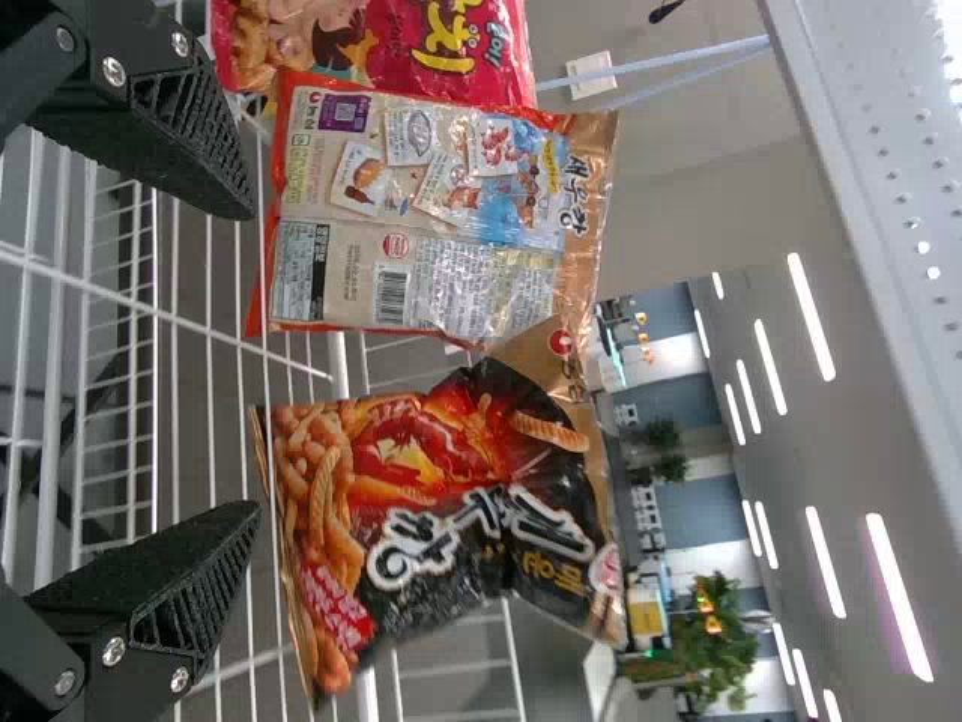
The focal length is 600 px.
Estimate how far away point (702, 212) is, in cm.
165.7
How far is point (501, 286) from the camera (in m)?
0.365
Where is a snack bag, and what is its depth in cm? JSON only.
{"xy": [453, 497], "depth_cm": 29.7}
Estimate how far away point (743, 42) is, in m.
1.218
